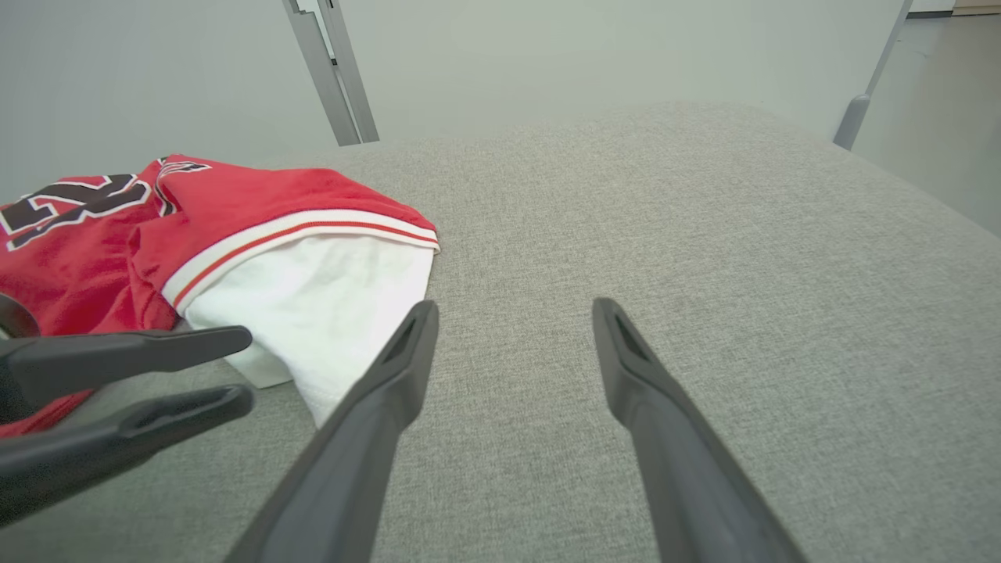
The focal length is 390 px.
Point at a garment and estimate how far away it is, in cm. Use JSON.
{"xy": [123, 243], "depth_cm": 22.2}
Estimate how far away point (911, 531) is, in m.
0.124
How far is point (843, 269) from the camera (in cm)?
20.6
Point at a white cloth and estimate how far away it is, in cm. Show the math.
Pixel: (321, 294)
Edges: (245, 376), (362, 235)
Span in pixels = √((362 − 245)² + (376 − 235)²) = 183 px
Real span ≈ 8.6 cm
Distance = focal length × real span / span in pixels = 390 × 8.6 / 183 = 18.3 cm
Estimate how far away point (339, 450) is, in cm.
6.4
